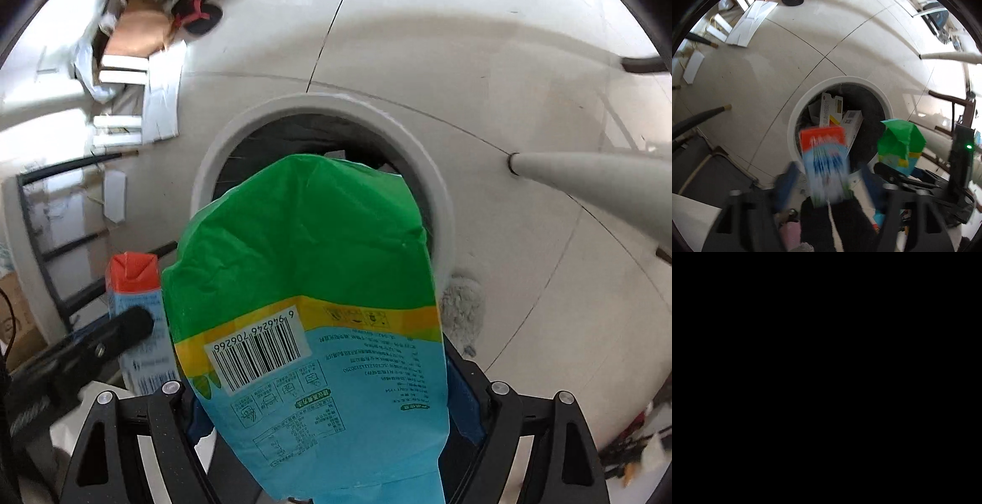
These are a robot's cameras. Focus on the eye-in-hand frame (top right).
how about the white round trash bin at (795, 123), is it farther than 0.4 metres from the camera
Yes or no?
No

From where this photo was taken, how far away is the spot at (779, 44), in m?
About 0.345 metres

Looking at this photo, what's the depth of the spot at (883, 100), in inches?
About 9.0 inches

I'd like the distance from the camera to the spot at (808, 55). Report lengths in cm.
About 39.3 centimetres

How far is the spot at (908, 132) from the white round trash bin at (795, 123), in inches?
About 7.5 inches

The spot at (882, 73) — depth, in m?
About 0.490 metres

